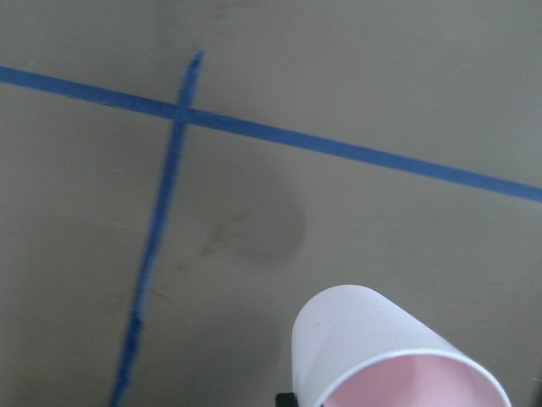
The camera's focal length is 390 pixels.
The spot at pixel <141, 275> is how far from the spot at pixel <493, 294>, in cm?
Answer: 27 cm
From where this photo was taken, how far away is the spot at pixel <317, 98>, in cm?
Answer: 27 cm
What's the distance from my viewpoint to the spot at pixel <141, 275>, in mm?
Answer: 278 mm
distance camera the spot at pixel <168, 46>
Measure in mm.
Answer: 259 mm
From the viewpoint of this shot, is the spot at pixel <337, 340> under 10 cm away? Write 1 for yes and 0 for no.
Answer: 0
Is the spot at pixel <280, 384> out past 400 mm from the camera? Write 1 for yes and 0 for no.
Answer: 0
